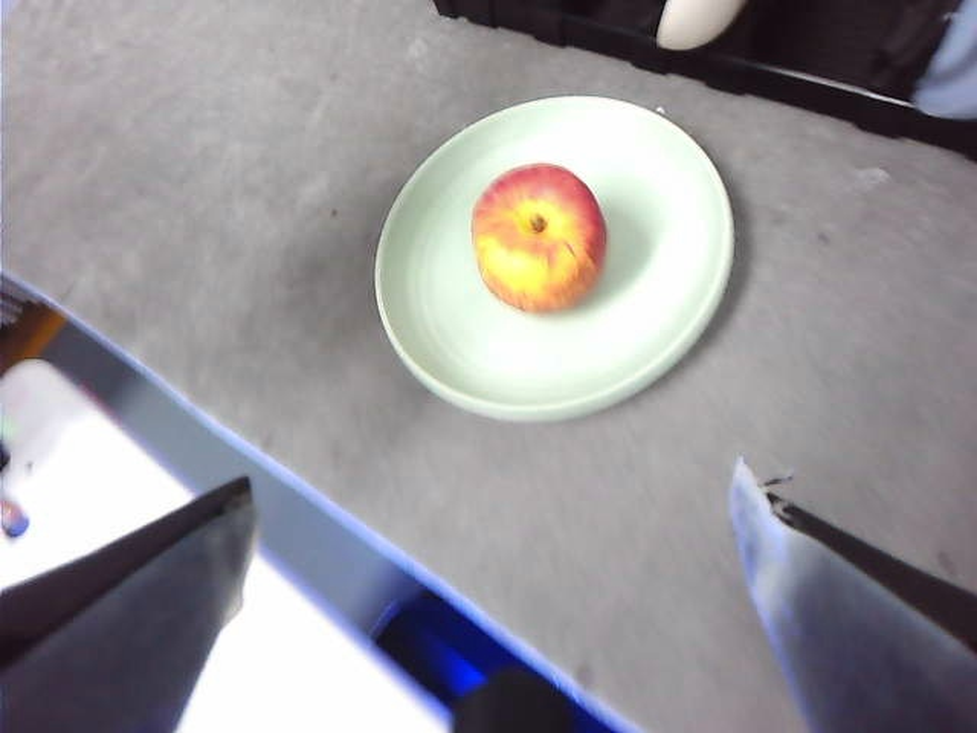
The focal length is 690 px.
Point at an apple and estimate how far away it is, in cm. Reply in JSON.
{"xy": [538, 220], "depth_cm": 33.9}
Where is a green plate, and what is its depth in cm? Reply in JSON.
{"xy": [496, 359], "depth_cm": 38.5}
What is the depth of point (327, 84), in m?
0.510
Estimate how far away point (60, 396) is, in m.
0.459
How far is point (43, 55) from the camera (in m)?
0.627
